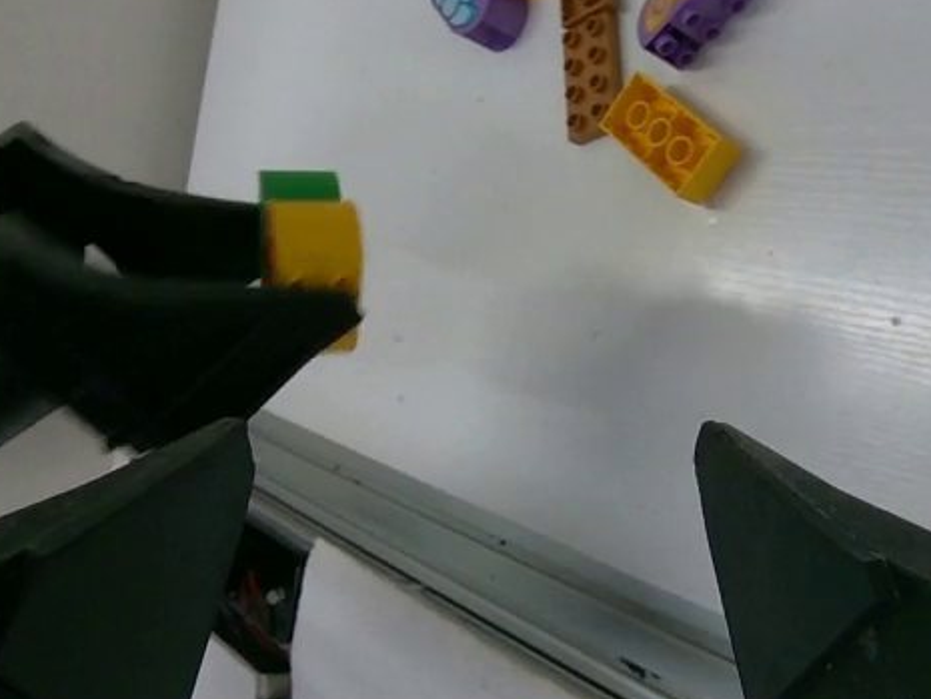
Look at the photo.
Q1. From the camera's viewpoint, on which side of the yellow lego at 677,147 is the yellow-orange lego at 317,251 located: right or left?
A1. left

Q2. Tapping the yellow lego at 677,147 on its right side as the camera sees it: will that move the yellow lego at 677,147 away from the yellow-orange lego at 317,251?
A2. no

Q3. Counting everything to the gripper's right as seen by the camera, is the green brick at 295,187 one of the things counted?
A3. no

